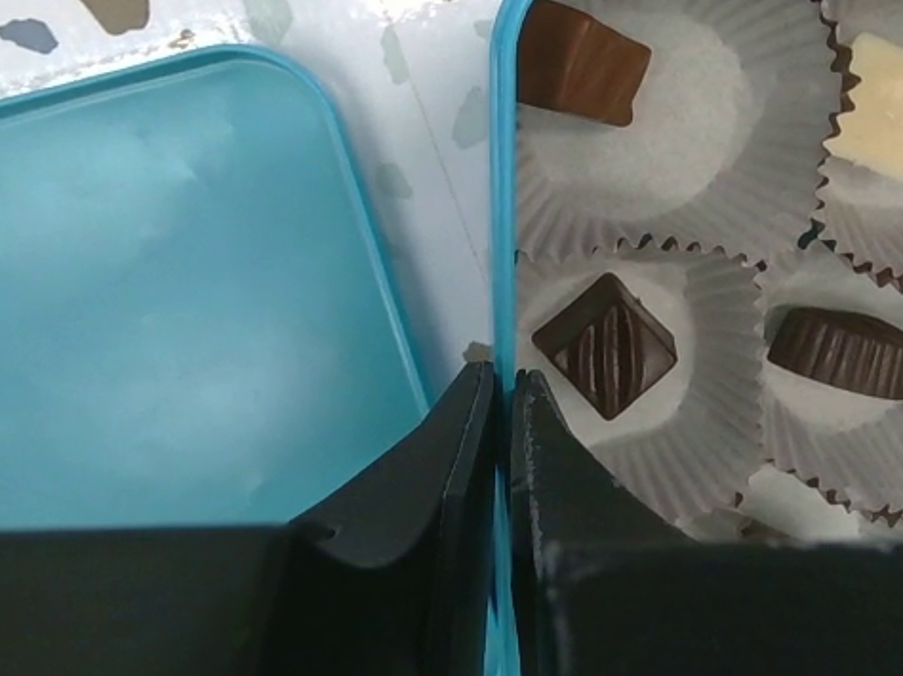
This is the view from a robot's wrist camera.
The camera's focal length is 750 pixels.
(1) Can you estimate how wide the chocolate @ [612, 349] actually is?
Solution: 27 millimeters
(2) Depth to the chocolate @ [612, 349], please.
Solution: 175 millimeters
